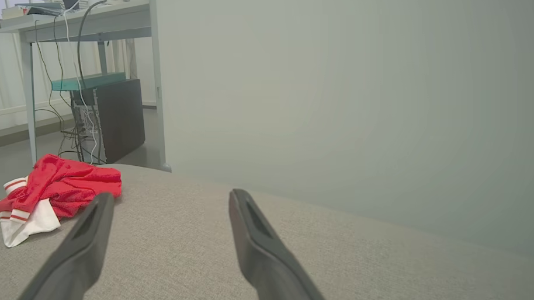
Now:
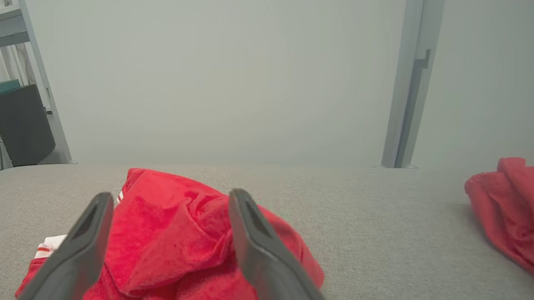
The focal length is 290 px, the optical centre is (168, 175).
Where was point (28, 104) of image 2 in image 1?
[129, 97]
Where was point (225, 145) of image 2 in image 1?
[353, 184]
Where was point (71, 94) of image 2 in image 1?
[181, 96]
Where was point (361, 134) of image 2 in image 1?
out of view
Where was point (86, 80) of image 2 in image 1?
[200, 84]
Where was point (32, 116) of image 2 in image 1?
[130, 109]
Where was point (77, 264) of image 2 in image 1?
on the gripper
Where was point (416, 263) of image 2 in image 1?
out of view
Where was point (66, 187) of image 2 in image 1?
[173, 207]
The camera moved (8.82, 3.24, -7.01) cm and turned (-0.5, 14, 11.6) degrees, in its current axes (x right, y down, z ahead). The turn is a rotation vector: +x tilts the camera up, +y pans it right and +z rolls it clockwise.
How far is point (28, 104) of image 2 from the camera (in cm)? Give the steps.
Match in image 1: (129, 97)
Lens distortion: small
Corrected for the turn = (129, 97) rotated by (0.5, -14, -11.6) degrees = (36, 106)
Disparity in x = 36 − 28 = 8 px, too small to triangulate
Depth by eye ≈ 181.9 cm
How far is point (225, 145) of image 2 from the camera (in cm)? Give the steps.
Match in image 1: (353, 184)
Lens distortion: small
Corrected for the turn = (353, 184) rotated by (0.5, -14, -11.6) degrees = (264, 154)
Disparity in x = 264 − 225 = 39 px
Pixels from centre = 264 − 168 = 96 px
Depth = (focal length × move right − pixels from centre × move ahead) ÷ disparity = (290 × 8.82 − 96 × (-7.01)) ÷ 39 = (2557.8 − (-672.96)) ÷ 39 = 3230.76 ÷ 39 = 82.8 cm
